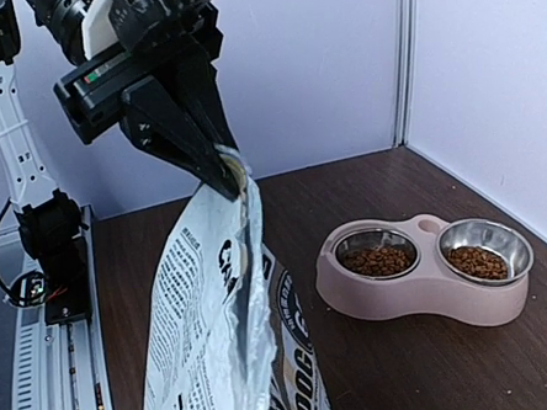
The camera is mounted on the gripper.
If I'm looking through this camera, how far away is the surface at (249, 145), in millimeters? about 846 millimeters
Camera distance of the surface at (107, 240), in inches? about 26.8 inches
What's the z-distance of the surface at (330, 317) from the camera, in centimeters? about 51.4 centimeters
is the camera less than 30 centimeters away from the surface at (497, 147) nope
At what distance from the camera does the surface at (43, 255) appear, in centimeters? about 51.2 centimeters
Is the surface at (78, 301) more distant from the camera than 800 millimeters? nope
